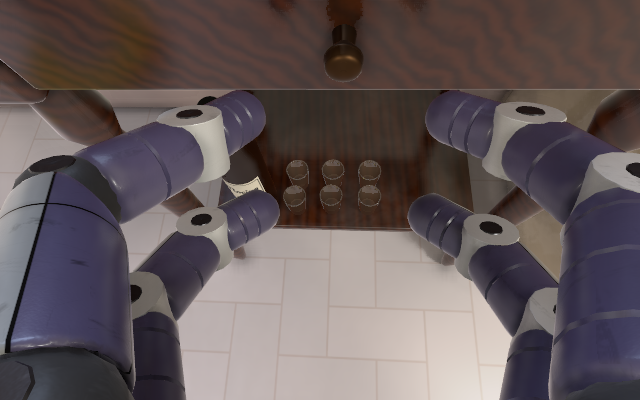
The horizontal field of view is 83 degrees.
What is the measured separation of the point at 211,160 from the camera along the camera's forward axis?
0.499ft

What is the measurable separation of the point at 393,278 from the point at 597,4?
2.452 ft

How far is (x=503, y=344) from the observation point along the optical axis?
0.804m

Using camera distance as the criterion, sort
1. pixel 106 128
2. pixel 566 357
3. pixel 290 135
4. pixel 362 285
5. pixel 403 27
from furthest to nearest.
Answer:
pixel 362 285 → pixel 290 135 → pixel 106 128 → pixel 403 27 → pixel 566 357

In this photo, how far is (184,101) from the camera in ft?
3.458

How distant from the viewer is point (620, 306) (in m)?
0.064

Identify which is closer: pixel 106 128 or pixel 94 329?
pixel 94 329

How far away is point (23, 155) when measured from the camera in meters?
1.052

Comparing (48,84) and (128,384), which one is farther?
(48,84)

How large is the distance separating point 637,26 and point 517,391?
19.7 cm

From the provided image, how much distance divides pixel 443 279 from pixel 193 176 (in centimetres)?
81.9

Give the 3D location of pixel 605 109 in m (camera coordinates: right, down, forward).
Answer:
(0.245, -0.078, 0.313)

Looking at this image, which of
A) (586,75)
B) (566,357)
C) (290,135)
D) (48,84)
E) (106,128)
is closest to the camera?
(566,357)

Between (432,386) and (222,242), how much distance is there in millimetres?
762

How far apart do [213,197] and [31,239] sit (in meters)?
0.920

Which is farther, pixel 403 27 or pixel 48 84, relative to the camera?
pixel 48 84

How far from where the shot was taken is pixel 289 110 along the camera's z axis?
798mm

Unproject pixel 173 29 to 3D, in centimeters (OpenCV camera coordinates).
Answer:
(-8.2, -9.5, 20.4)

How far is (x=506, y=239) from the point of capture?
0.171 metres

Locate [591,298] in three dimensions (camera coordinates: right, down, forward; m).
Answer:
(0.052, 0.019, 0.070)

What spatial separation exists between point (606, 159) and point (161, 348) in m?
0.155

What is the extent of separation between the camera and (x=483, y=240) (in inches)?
6.73

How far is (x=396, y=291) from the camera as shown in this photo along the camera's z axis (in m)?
0.858
